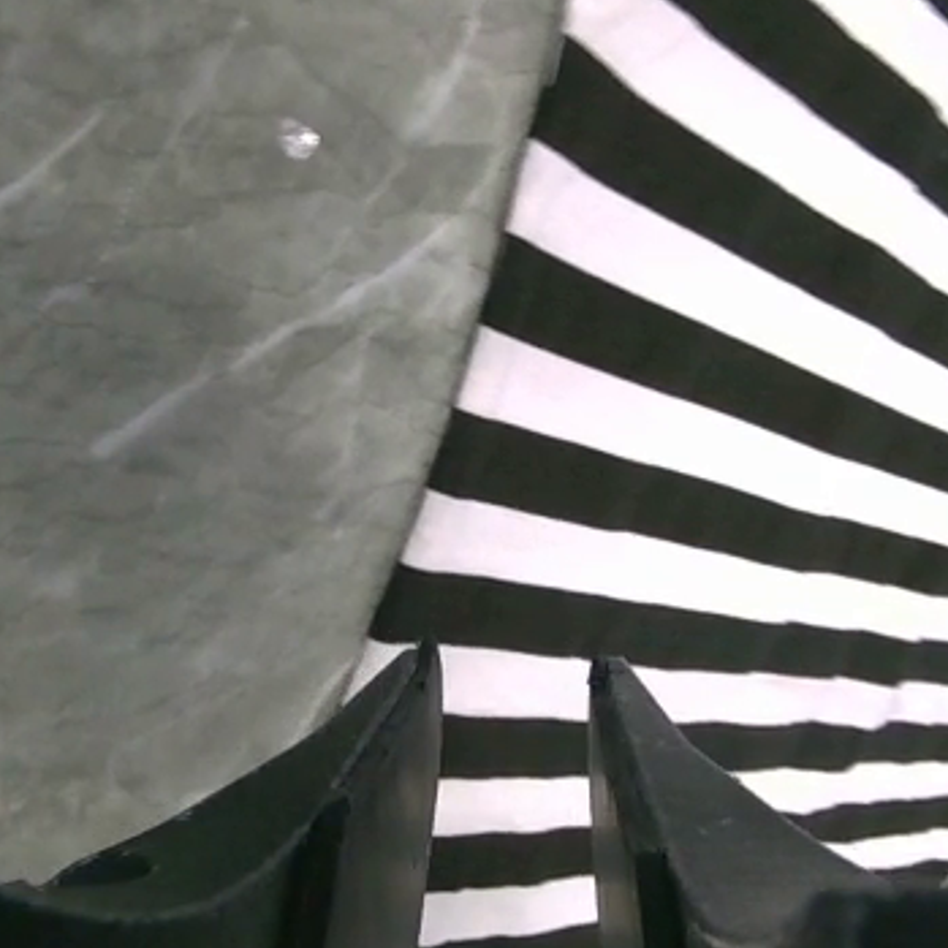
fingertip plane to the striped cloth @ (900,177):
182 mm.
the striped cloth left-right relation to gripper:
Right.
